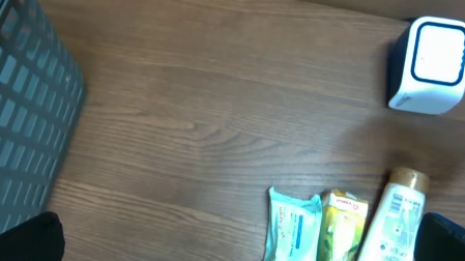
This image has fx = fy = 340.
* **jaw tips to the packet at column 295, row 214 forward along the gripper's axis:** 271 mm
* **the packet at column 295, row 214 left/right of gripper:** right
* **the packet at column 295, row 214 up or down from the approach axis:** down
